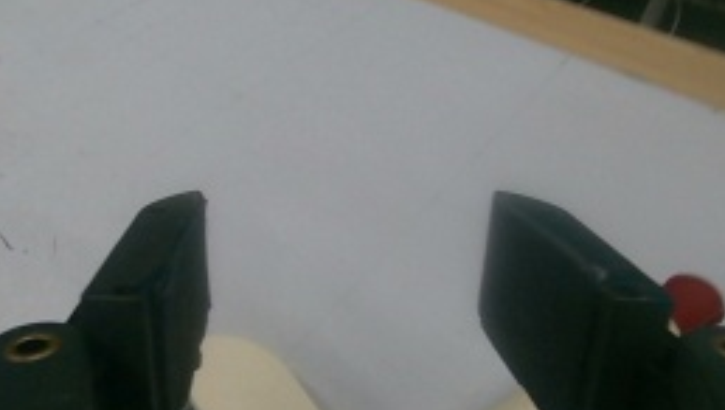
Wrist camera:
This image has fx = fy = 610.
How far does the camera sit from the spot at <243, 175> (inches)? 11.0 inches
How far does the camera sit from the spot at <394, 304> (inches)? 9.3 inches
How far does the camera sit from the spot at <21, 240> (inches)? 9.5 inches
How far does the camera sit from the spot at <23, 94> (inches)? 12.2 inches
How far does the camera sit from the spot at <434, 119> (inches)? 12.6 inches
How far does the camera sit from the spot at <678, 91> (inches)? 15.2 inches
